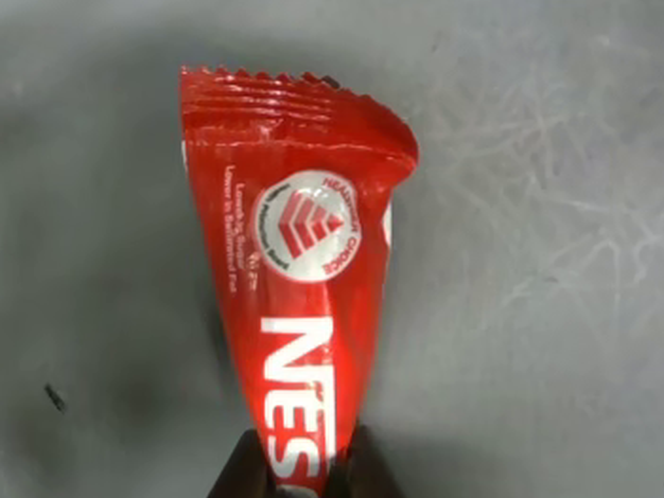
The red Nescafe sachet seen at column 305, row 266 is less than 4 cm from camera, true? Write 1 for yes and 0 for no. 0
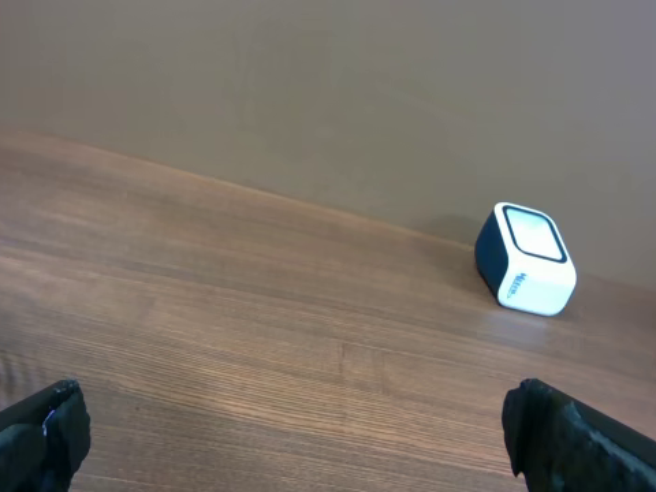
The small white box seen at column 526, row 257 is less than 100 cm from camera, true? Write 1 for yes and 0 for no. 1
